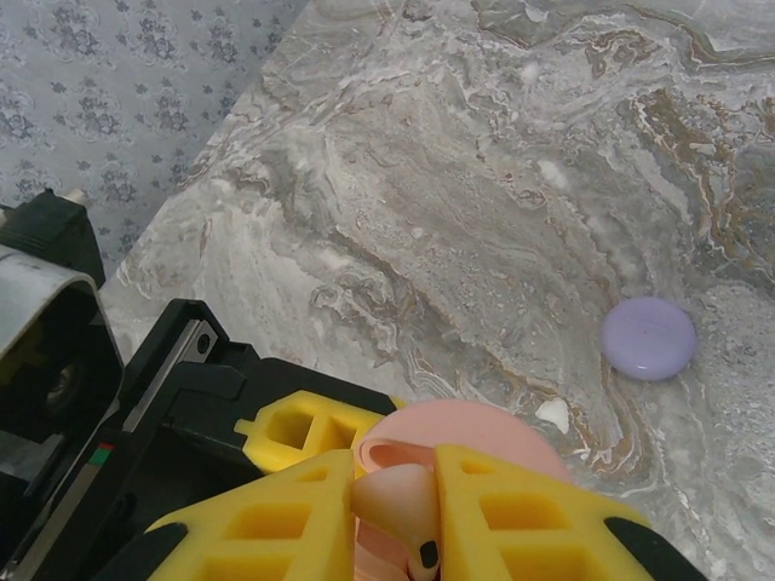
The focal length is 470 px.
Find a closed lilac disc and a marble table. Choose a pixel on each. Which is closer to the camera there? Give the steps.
Closed lilac disc: pixel (649, 340), depth ≈ 26.6 cm
Marble table: pixel (484, 145), depth ≈ 39.8 cm
Comparison: 26.6 < 39.8
Answer: closed lilac disc
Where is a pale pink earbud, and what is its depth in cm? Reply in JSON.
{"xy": [409, 493], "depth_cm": 8.3}
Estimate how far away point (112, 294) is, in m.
0.567
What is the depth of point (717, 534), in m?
0.236
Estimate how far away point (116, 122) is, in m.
0.571
